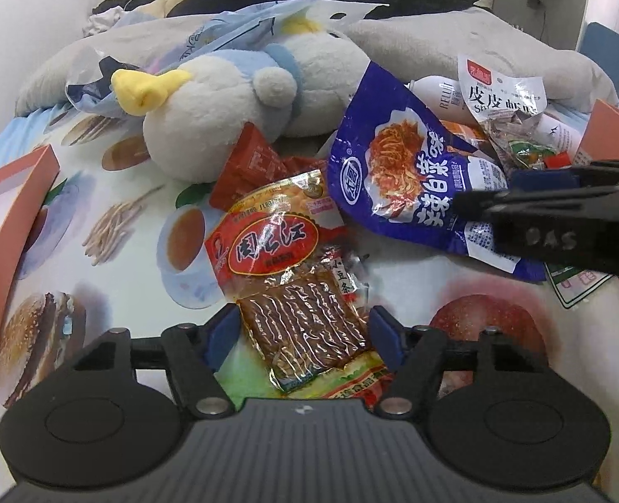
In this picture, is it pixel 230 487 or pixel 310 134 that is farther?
pixel 310 134

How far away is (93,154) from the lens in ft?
0.897

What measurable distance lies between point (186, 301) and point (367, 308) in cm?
10.4

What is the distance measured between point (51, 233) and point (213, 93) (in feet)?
0.601

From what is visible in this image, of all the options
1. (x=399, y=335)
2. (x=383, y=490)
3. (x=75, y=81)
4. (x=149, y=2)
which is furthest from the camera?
(x=149, y=2)

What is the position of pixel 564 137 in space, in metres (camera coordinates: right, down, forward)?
(0.279, -0.121, 0.238)

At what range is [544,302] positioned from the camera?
17.2 centimetres

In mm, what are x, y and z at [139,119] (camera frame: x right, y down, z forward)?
(-209, -161, 319)

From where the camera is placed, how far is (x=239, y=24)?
0.715ft

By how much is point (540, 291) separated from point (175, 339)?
22.4cm

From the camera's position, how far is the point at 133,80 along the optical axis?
0.149 metres

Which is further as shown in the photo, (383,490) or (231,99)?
(231,99)

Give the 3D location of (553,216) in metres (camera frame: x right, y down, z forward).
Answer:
(0.096, -0.013, 0.094)

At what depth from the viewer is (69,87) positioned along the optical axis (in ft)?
0.704

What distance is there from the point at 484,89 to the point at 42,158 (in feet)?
1.542

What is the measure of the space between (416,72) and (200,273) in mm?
392

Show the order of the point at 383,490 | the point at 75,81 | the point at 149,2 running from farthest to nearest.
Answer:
the point at 149,2 → the point at 75,81 → the point at 383,490

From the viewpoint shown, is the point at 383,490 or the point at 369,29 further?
the point at 369,29

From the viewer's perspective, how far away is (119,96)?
0.496ft

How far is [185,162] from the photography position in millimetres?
193

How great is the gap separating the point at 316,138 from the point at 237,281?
179 millimetres

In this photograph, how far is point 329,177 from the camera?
167mm

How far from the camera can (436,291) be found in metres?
0.181
